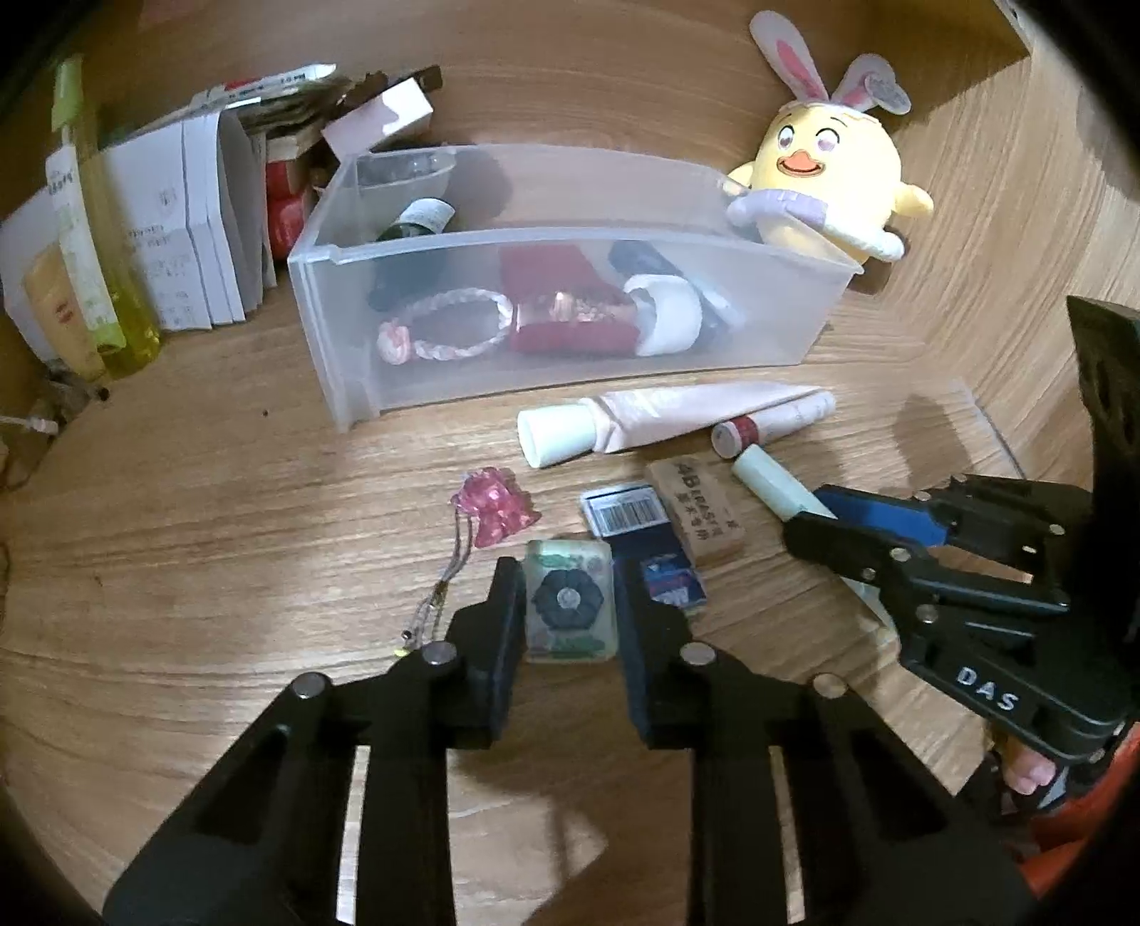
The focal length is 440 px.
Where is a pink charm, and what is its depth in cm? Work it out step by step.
Pixel: (489, 496)
Edges: (476, 470), (509, 535)
Span in pixels = sqrt((509 - 476)^2 + (535 - 470)^2) = 73 px
Real span: about 2.6 cm
Depth = focal length * real span / span in pixels = 440 * 2.6 / 73 = 15.7 cm
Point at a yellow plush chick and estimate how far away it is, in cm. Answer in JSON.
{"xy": [828, 152], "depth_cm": 25.2}
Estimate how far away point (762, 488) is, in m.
0.159
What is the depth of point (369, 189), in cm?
21.4
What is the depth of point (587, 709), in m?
0.110
